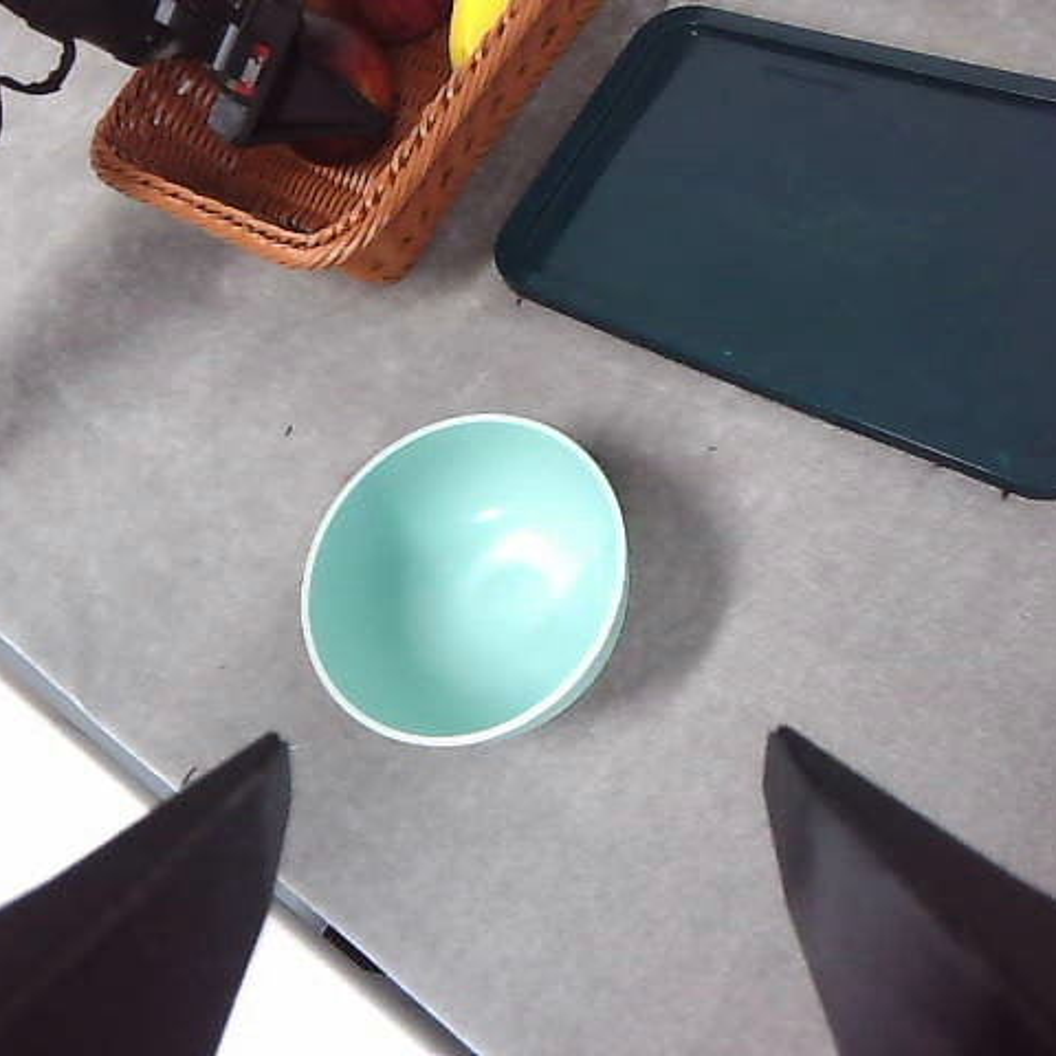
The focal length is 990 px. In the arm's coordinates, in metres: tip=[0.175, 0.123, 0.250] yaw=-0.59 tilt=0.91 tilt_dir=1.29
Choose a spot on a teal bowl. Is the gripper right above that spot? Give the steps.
Teal bowl: at (467, 579)
Where the gripper would land: (785, 931)
Gap right in the picture ~ -0.108 m
Gap up in the picture ~ 0.132 m
Picture right, in the arm's axes = (cos(yaw), sin(yaw)) = (cos(-0.59), sin(-0.59)) = (0.831, -0.556)
Picture up, in the arm's axes = (-sin(yaw), cos(yaw)) = (0.556, 0.831)
Move = gap right * picture right + gap up * picture up = -0.108 * (0.831, -0.556) + 0.132 * (0.556, 0.831) = (-0.016, 0.170) m
Target = tip + move = (0.175, 0.123) + (-0.016, 0.170) = (0.159, 0.293) m
Distance to move = sqrt((-0.016)**2 + 0.170**2) = 0.171 m
Lined up (within 0.02 m)? 0.171 >= 0.02, so no
